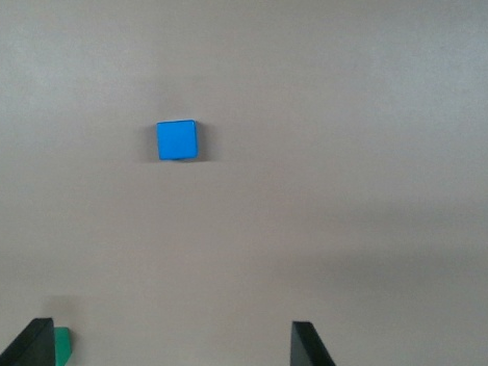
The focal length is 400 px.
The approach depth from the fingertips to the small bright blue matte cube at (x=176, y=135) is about 372 millimeters.
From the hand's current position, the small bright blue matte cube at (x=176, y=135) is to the left.
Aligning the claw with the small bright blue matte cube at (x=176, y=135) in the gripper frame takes 21 millimeters to the left and 81 millimeters up.
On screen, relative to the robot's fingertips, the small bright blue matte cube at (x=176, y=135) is higher.
